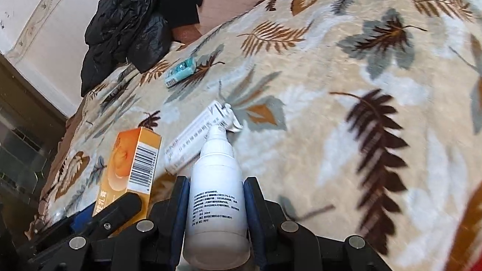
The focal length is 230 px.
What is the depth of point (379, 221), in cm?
13.0
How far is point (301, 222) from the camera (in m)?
0.168
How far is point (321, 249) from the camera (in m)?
0.067
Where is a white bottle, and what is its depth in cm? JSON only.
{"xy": [215, 201], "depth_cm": 10.0}
